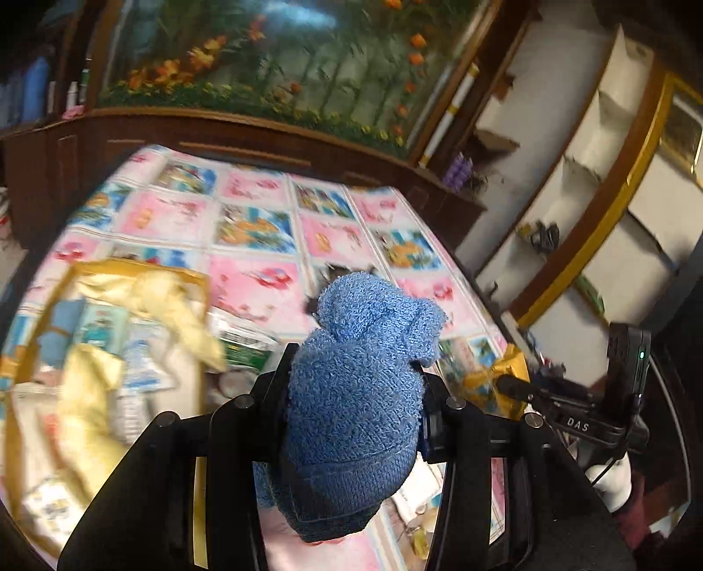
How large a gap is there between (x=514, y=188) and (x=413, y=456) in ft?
6.028

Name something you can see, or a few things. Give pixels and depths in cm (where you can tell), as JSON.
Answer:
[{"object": "blue knitted sock", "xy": [356, 395], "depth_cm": 7.3}, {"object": "green-and-white pack", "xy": [246, 347], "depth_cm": 23.9}, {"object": "yellow-rimmed fabric box", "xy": [88, 352]}]

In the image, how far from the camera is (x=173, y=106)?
822mm

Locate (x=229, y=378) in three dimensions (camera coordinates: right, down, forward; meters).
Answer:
(-0.112, 0.086, 0.228)

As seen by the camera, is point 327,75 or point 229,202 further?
point 327,75

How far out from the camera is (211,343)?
7.61 inches

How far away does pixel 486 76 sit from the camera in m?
1.096

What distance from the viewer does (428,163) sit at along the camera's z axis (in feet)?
5.146

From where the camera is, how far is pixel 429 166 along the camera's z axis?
156.5cm

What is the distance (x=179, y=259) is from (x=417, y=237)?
1.539 feet

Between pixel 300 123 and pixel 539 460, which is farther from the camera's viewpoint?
pixel 300 123

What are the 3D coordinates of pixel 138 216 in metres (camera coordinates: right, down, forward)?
(-0.319, -0.107, 0.310)

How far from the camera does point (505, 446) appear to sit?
6.1 centimetres

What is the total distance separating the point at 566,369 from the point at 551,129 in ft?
4.636

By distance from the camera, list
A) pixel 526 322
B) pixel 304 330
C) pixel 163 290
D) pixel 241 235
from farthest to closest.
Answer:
pixel 526 322, pixel 241 235, pixel 304 330, pixel 163 290

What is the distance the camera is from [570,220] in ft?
3.405

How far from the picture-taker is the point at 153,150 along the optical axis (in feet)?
1.400

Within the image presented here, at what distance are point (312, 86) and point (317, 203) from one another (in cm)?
93.6
